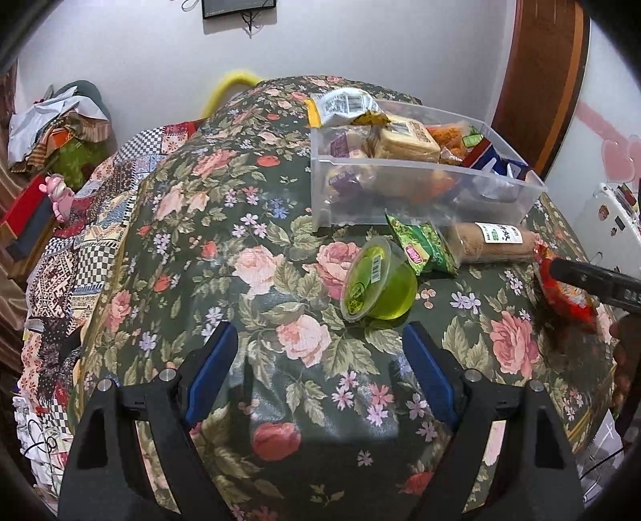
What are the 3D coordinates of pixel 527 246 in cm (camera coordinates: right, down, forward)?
(21.2, -1.3, 18.7)

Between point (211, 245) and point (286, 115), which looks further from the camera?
point (286, 115)

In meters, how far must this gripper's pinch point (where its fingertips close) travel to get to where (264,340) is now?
0.046

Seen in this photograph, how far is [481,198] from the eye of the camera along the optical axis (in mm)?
193

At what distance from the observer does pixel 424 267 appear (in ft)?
0.536

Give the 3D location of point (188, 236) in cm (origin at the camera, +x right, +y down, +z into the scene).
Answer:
(-12.9, -2.2, 21.5)

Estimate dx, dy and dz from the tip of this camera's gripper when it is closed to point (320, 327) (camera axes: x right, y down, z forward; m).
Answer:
(0.000, 0.011, 0.030)

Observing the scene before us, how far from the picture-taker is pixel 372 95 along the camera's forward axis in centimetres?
59.2

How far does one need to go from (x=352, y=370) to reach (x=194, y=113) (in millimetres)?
1627

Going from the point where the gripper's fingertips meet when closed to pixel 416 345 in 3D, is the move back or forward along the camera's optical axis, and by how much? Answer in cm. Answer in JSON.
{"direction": "back", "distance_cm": 3.3}

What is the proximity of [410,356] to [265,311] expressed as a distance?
4.02 inches

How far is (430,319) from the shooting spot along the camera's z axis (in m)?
0.165

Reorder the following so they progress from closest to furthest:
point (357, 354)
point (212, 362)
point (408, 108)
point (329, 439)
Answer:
point (212, 362) → point (329, 439) → point (357, 354) → point (408, 108)

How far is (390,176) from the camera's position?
173mm

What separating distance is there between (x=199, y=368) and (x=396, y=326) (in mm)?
130

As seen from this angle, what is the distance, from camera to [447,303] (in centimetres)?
17.3

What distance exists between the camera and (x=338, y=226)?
0.223 m

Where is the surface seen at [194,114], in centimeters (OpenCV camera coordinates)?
(-78.1, -89.2, 118.1)

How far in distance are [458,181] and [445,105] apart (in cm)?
201.4

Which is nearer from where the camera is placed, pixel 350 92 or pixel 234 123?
pixel 350 92

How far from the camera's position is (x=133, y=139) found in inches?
26.46

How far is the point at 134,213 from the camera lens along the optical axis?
0.991 ft

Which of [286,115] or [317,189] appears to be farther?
[286,115]

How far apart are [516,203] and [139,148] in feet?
3.553

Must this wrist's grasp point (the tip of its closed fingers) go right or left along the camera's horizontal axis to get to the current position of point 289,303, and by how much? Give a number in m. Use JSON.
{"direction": "left", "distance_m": 0.022}

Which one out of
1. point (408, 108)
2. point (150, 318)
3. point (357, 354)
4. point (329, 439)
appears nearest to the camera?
point (329, 439)

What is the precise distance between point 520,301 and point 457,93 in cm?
209.8
